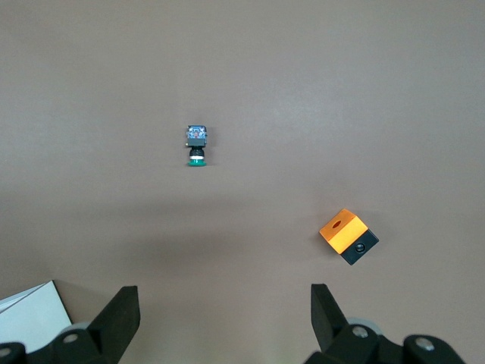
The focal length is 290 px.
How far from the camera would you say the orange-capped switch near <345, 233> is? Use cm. 53.9 cm from the camera.
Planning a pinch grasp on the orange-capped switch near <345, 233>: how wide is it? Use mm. Approximately 87 mm.
